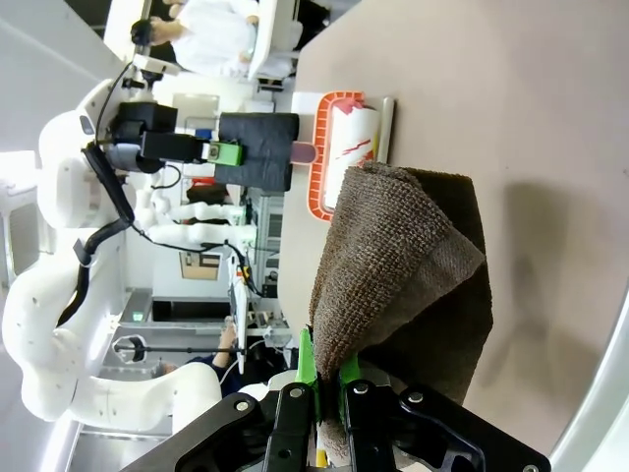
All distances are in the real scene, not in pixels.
From the spot at pixel (401, 207) to the spot at pixel (305, 310) it is 54.7 centimetres.
The spot at pixel (305, 310) has a depth from the camera of 64.1 centimetres.
The depth of the spot at pixel (109, 363) is 389.5 centimetres.
